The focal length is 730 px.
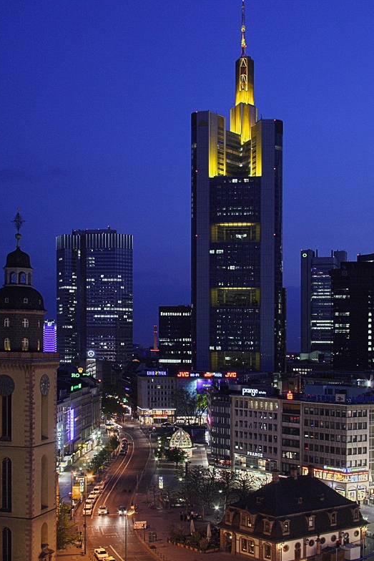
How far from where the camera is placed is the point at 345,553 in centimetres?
7318

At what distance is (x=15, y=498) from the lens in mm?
66929

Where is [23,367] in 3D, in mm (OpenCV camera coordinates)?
(-15155, 8054, 67533)

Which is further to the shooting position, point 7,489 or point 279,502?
point 279,502

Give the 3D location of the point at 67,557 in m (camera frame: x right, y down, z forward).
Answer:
(-12.39, 28.69, 75.99)

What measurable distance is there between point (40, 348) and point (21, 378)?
3.93 m

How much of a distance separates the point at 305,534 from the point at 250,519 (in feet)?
20.2

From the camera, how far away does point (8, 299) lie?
68884mm

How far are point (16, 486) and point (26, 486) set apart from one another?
3.32 feet

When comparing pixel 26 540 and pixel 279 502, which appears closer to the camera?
pixel 26 540

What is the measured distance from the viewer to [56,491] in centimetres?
7415

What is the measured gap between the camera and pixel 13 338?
6899 cm

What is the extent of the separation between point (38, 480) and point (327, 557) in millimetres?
29216

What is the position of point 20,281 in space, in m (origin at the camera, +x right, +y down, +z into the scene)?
(-16.15, 0.12, 70.62)

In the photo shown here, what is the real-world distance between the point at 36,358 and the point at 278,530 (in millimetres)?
31996

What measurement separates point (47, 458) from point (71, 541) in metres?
13.4

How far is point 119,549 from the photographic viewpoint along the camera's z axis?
8015 centimetres

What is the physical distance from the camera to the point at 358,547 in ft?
253

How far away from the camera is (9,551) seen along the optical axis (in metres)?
66.4

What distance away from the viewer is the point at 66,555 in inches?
3014
